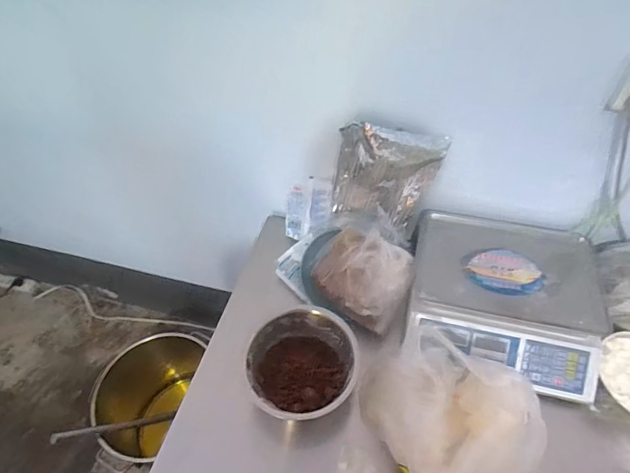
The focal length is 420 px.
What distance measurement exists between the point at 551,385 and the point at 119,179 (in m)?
1.710

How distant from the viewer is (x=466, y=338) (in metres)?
0.763

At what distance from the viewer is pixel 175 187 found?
68.78 inches

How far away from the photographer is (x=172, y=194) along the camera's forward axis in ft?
5.790

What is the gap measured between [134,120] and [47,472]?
1284 millimetres

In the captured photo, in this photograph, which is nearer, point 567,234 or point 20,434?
point 567,234

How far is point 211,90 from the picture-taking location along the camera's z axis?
1607 millimetres

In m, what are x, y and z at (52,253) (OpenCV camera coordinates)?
(-1.185, 0.078, 1.882)

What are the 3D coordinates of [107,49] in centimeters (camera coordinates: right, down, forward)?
(-70.9, -63.9, 142.5)

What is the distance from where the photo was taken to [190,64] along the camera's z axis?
5.013 ft

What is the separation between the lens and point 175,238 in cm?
181.9

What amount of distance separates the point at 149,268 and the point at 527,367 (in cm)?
157.5

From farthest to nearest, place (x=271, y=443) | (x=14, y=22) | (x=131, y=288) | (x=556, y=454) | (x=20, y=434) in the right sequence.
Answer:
(x=131, y=288), (x=20, y=434), (x=14, y=22), (x=271, y=443), (x=556, y=454)

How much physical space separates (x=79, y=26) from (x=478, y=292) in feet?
4.788

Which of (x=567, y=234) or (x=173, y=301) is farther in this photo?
(x=173, y=301)

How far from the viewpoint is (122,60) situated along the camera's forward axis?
57.17 inches

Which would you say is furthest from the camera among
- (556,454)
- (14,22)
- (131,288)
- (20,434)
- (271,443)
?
(131,288)

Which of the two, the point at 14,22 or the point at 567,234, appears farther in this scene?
the point at 14,22

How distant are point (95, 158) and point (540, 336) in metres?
1.716

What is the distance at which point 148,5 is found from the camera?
140.2cm

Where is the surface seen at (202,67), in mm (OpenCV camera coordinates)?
(-415, -624, 1534)

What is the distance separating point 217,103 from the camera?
1638mm

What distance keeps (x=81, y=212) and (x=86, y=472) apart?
3.382 ft
